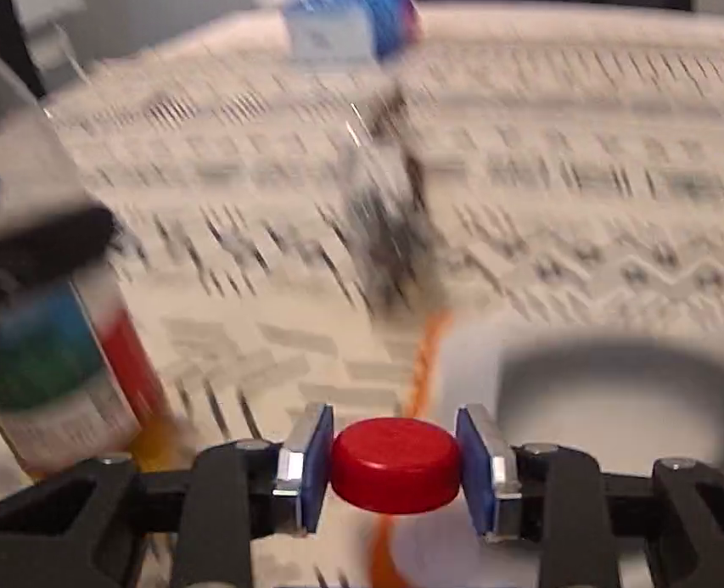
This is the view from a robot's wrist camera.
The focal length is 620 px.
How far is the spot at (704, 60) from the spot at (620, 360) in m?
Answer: 0.473
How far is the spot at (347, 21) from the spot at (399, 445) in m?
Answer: 0.567
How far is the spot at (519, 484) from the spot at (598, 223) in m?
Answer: 0.240
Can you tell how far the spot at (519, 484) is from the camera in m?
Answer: 0.100
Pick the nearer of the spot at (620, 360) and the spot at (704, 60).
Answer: spot at (620, 360)
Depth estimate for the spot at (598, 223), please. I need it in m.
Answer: 0.309
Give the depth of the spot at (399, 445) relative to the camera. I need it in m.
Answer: 0.123
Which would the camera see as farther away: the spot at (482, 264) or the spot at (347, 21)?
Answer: spot at (347, 21)
